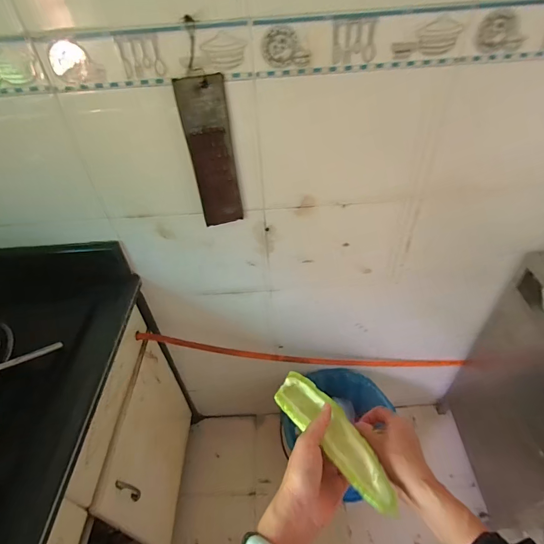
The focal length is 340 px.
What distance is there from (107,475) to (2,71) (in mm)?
762

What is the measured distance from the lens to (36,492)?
518 millimetres

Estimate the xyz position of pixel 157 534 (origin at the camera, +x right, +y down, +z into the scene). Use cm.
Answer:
(-31.0, 71.0, 93.1)

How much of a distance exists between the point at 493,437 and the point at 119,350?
106.0 centimetres

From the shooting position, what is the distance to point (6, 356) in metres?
0.687

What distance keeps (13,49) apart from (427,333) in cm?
122.7

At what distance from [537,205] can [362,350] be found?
619 millimetres

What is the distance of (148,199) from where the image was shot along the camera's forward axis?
0.755 meters

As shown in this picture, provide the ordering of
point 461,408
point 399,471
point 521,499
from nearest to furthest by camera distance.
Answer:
point 399,471 < point 521,499 < point 461,408

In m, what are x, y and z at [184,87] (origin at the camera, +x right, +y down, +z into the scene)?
(-0.142, -0.298, 0.556)

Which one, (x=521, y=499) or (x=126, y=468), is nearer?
(x=126, y=468)

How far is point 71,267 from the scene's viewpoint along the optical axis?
739mm

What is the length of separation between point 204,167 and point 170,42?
200 millimetres

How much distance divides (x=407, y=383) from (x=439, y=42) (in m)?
1.203

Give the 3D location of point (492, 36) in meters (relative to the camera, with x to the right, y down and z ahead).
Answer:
(0.343, -0.367, 0.538)

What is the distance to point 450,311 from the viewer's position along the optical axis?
3.689 feet

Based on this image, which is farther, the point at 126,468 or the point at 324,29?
the point at 126,468

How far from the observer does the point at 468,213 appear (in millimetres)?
1073

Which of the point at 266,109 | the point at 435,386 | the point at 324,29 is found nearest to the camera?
the point at 324,29

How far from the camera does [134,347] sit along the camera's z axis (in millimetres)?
849

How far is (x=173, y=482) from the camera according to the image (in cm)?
107.5

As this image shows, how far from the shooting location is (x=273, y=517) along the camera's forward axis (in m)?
0.340
